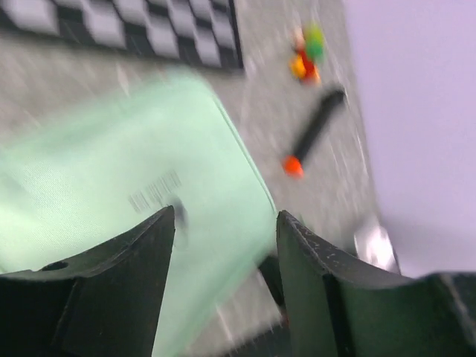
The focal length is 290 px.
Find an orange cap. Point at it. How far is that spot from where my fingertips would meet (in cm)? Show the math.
Where the fingertips would meet: at (225, 215), depth ≈ 14.9 cm
Orange cap: at (291, 165), depth ≈ 51.2 cm
Forward = object depth − fingertip depth = 51.2 − 14.9 = 36.3 cm
Right of the fingertips ≈ 10.2 cm
Down from the fingertips ≈ -4.4 cm
Straight-line distance = √(forward² + right² + down²) = √(36.3² + 10.2² + (-4.4)²) = 38.0 cm
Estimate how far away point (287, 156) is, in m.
0.535
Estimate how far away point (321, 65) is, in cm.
64.5
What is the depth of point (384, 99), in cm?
73.3
